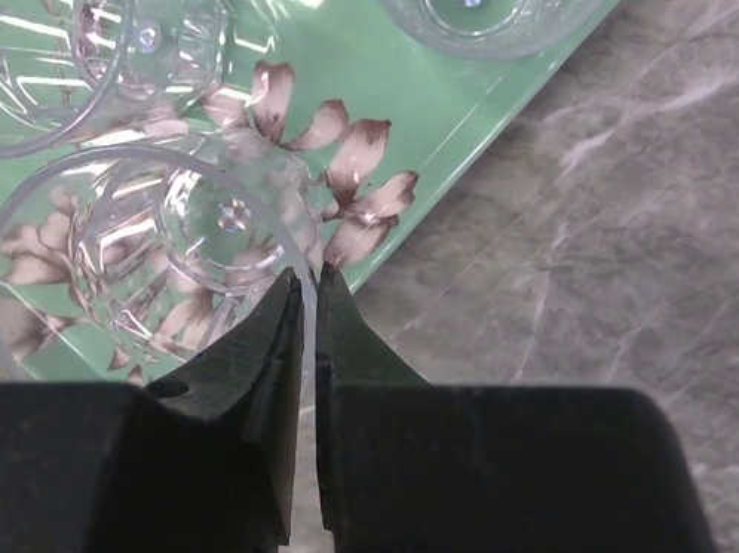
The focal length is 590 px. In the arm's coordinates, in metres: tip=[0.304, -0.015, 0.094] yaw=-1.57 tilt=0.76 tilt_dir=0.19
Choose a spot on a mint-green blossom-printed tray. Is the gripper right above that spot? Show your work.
Mint-green blossom-printed tray: pixel (401, 116)
Where the gripper would land: (357, 230)
Gap right in the picture ≈ 0.016 m
Gap up in the picture ≈ 0.044 m
Picture right, in the arm's axes = (cos(yaw), sin(yaw)) = (cos(-1.57), sin(-1.57)) = (0.001, -1.000)
Picture up, in the arm's axes = (-sin(yaw), cos(yaw)) = (1.000, 0.001)
Move = gap right * picture right + gap up * picture up = 0.016 * (0.001, -1.000) + 0.044 * (1.000, 0.001) = (0.044, -0.016) m
New position = tip + move = (0.304, -0.015) + (0.044, -0.016) = (0.348, -0.031) m
Length of the move = sqrt(0.044^2 + (-0.016)^2) = 0.047 m
Lined up (within 0.02 m)? 0.047 >= 0.02, so no
